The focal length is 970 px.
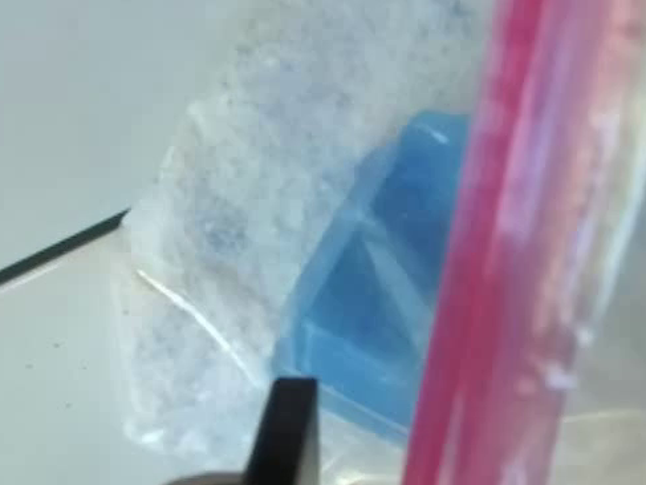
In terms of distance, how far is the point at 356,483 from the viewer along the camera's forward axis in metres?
0.309

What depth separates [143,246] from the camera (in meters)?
0.275

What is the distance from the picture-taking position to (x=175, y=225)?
0.898 feet

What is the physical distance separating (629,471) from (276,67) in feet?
0.600

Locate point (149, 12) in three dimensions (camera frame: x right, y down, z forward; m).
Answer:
(-0.049, -0.066, 0.290)

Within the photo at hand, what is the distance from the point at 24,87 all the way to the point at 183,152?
5.2cm

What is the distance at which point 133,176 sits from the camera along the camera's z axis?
0.990 feet

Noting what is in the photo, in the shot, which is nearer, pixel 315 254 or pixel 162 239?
pixel 162 239

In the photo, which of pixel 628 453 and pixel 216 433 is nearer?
pixel 216 433

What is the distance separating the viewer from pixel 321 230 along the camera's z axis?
30.5 centimetres

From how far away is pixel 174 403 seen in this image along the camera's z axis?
282 millimetres

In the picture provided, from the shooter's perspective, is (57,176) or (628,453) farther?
(628,453)

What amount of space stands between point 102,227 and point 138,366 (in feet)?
0.168

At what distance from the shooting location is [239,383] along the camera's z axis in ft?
0.934

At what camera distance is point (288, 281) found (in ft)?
0.965

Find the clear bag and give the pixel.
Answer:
(507, 211)

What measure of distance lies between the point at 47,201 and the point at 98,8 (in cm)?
5.9

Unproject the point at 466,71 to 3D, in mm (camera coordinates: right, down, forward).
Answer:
(44, -52, 301)
